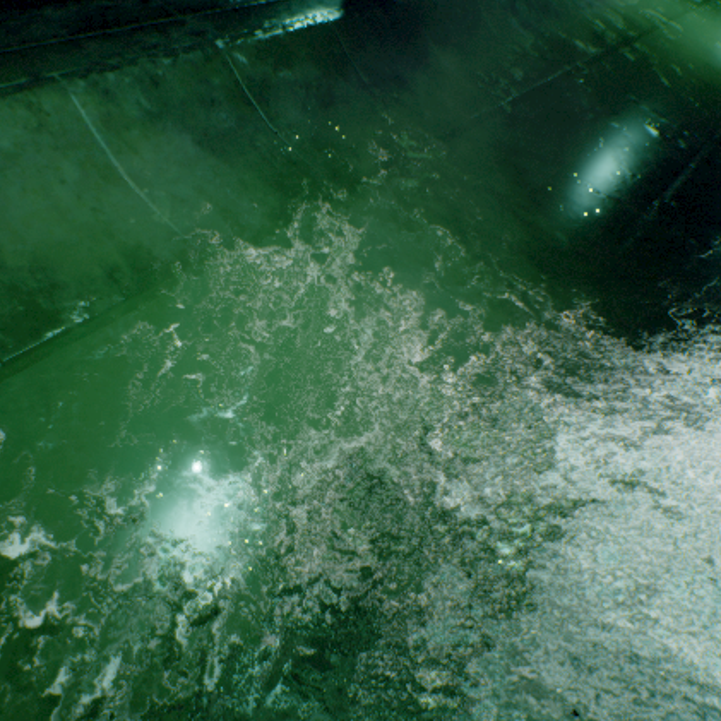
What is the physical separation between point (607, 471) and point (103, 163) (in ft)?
10.8

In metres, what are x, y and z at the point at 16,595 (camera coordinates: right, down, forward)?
(-1.31, 0.89, 1.89)

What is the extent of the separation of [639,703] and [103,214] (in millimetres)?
3347

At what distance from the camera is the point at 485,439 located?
9.72 feet

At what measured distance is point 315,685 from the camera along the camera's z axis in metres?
1.96

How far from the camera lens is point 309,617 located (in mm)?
2105

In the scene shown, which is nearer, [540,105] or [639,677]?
[639,677]

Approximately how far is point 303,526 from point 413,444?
792mm

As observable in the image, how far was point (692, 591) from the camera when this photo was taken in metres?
2.44

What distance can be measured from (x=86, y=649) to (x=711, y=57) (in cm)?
1122

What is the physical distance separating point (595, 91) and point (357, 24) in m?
3.40

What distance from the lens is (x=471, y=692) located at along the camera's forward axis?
208cm

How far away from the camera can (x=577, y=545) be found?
263 centimetres

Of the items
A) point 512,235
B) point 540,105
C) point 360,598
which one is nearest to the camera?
point 360,598

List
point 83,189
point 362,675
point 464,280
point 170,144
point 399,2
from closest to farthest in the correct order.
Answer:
point 362,675 → point 83,189 → point 170,144 → point 464,280 → point 399,2

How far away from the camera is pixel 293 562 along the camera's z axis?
234 cm

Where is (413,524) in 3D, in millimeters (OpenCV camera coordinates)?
(230, 756, 2510)

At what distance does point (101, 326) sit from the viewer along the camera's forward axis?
2.72m

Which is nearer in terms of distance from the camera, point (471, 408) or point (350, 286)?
point (471, 408)

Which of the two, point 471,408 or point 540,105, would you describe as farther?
point 540,105

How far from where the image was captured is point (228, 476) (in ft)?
8.13

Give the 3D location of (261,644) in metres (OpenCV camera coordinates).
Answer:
(-0.38, 1.08, 1.99)

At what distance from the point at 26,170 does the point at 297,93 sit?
2197mm
